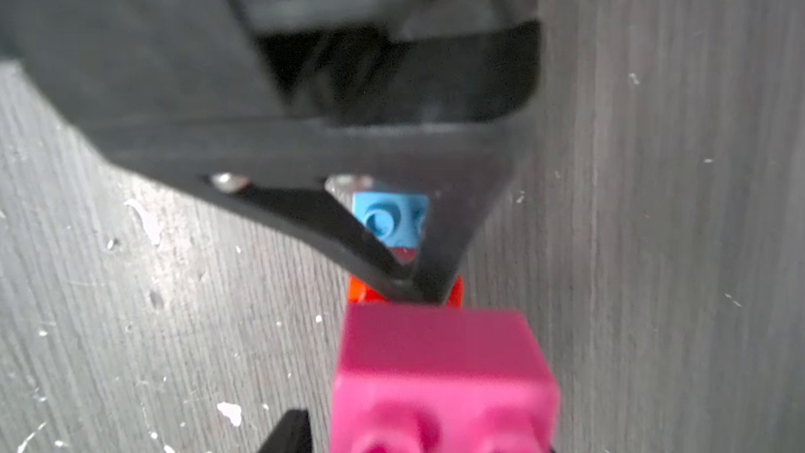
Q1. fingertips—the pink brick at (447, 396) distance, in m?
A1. approx 0.039 m

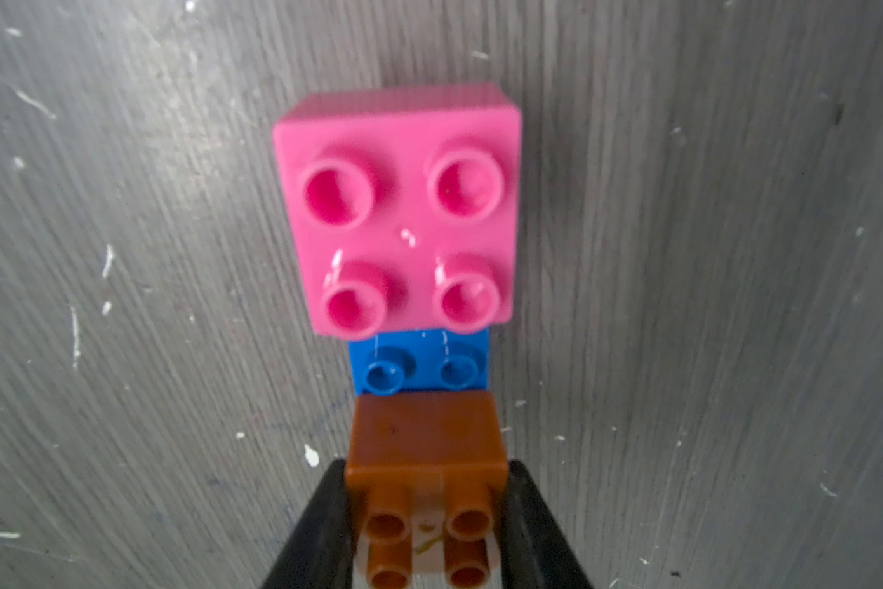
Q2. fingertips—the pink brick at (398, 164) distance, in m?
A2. approx 0.072 m

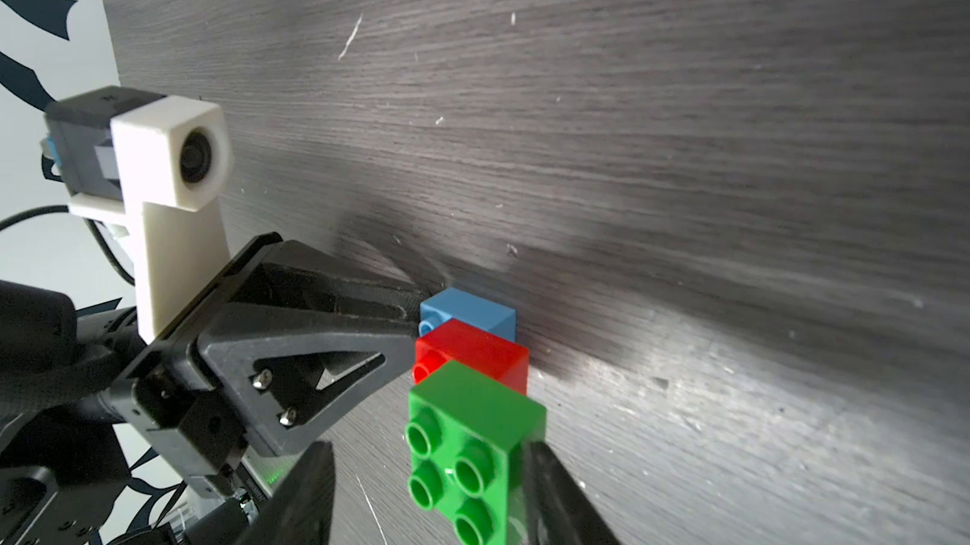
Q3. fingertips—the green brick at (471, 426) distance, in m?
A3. approx 0.010 m

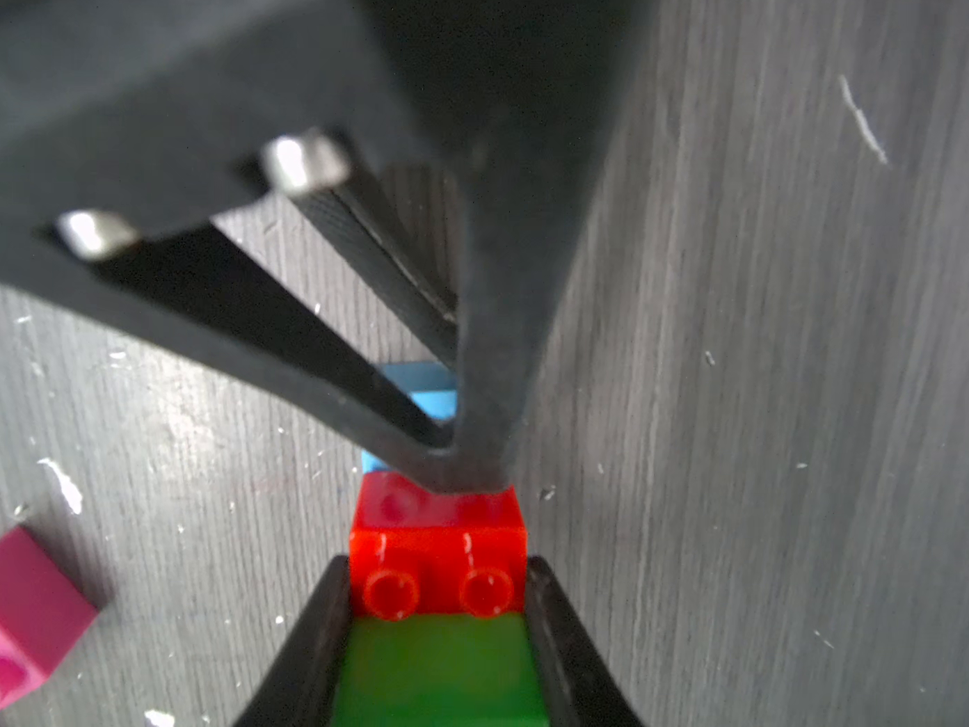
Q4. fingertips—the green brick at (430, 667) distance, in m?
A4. approx 0.023 m

